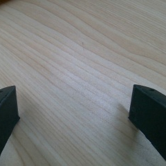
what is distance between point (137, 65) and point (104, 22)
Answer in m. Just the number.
0.057

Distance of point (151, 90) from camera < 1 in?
no

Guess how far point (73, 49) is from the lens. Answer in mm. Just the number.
135

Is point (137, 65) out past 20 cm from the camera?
no

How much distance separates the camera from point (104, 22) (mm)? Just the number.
156

